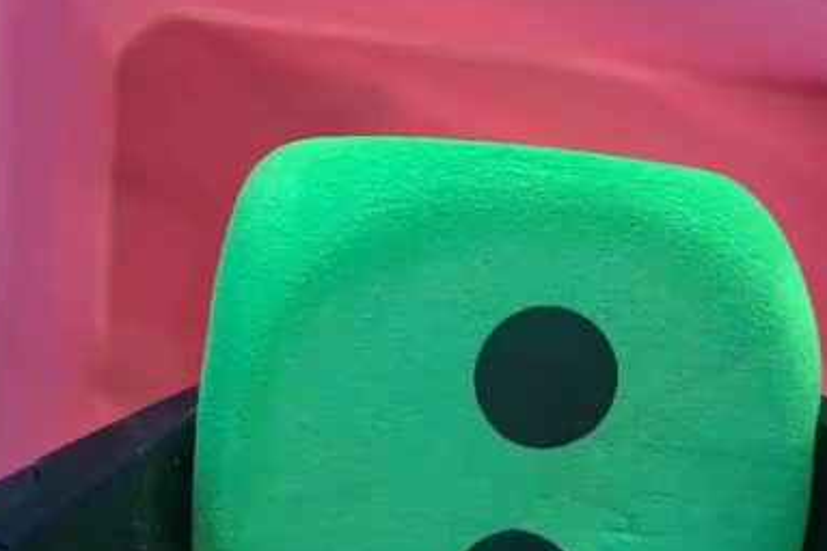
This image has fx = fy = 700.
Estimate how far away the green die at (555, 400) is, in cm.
8.5
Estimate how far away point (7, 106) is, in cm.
16.1
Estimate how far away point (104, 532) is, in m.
0.07
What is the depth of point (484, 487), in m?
0.08
